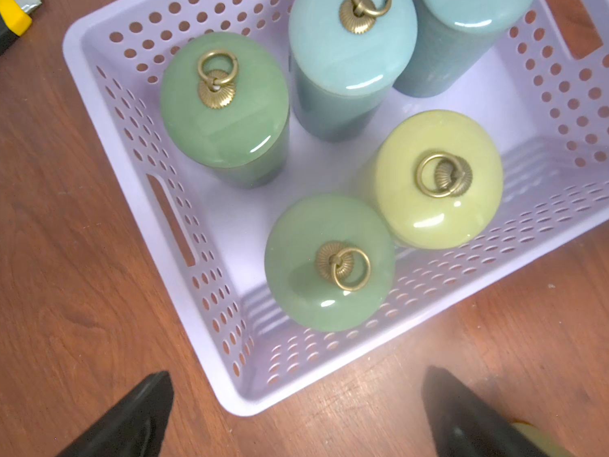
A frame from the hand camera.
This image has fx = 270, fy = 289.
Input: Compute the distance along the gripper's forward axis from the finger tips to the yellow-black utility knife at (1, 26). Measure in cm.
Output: The axial distance from the jaws to the yellow-black utility knife at (1, 26) is 23.3 cm.
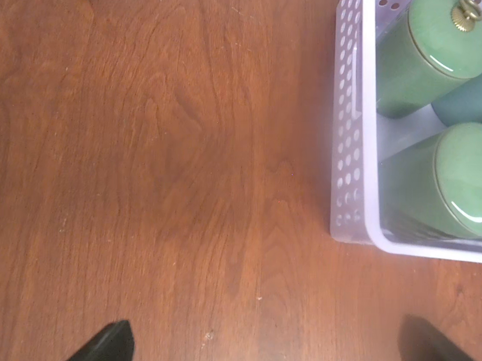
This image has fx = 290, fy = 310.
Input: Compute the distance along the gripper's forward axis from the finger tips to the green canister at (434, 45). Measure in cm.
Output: The axial distance from the jaws to the green canister at (434, 45) is 17.5 cm.
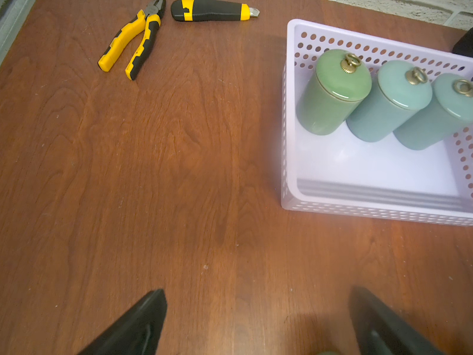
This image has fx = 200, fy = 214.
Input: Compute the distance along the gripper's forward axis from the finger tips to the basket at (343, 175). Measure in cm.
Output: The axial distance from the jaws to the basket at (343, 175) is 22.3 cm.
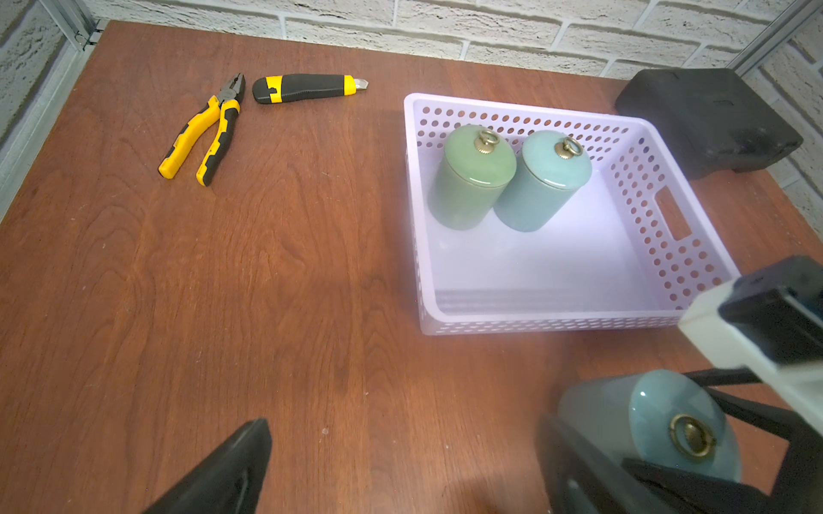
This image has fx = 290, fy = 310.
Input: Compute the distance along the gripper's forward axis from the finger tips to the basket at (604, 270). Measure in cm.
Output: The axial distance from the jaws to the basket at (604, 270) is 26.6 cm.
